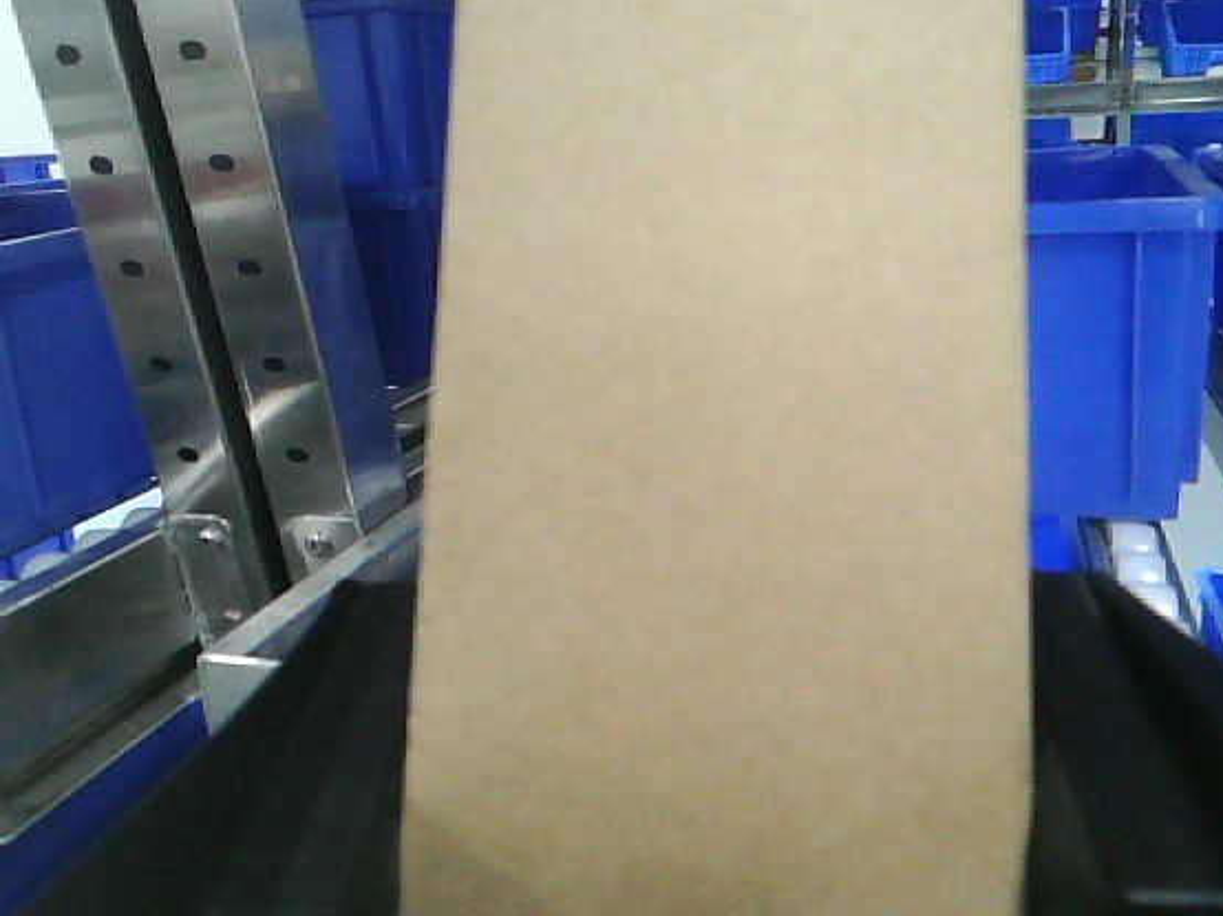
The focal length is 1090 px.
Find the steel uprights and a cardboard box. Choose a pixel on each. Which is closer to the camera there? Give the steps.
Steel uprights: at (239, 212), depth ≈ 51.0 cm
Cardboard box: at (718, 389), depth ≈ 8.6 cm
Compare the depths: 8.6 < 51.0
Answer: cardboard box
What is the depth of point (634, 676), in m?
0.085
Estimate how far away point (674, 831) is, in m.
0.085
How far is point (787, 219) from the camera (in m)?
0.086
